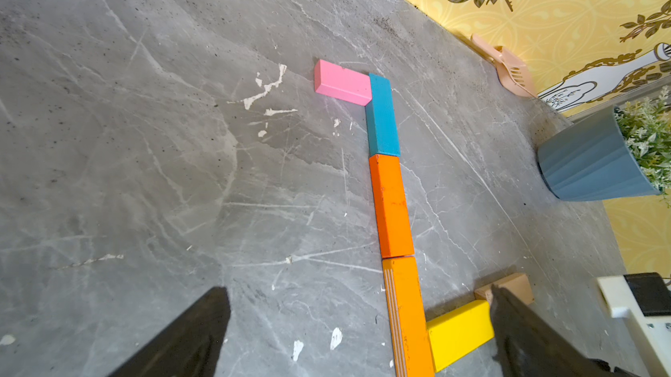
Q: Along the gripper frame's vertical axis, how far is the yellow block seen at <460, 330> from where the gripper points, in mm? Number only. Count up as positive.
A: -156
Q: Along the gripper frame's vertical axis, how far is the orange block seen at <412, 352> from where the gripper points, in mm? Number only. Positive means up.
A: -139
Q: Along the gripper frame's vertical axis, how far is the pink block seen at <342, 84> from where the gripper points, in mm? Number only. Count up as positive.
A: 23
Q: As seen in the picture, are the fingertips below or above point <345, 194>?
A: below
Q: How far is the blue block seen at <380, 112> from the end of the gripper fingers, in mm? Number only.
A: 210
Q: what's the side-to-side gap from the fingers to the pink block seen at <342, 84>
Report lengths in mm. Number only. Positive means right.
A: -12
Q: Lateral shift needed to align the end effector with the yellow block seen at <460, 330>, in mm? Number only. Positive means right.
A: 95
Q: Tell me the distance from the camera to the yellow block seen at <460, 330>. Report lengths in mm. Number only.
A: 241
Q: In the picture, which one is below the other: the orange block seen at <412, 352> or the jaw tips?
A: the orange block seen at <412, 352>
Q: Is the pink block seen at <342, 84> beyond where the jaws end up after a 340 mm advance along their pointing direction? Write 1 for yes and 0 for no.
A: 0
